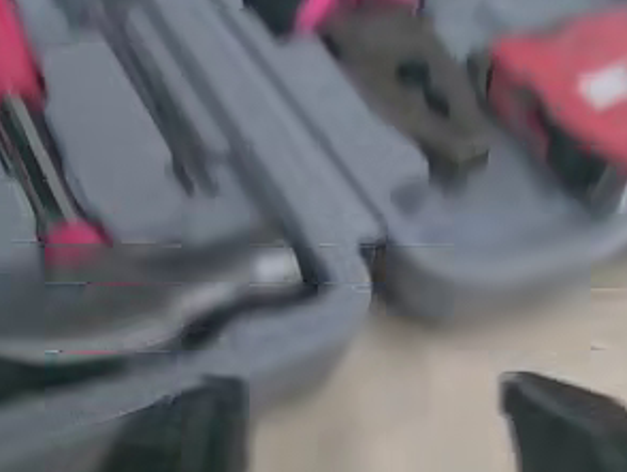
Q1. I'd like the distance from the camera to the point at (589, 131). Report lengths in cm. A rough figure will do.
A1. 18

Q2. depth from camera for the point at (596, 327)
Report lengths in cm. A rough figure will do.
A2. 17

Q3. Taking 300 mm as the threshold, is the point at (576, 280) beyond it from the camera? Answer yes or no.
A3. no

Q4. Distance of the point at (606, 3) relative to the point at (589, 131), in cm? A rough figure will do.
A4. 7

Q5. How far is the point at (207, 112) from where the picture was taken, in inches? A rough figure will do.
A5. 7

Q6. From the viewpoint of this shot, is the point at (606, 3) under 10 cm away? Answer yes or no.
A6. no

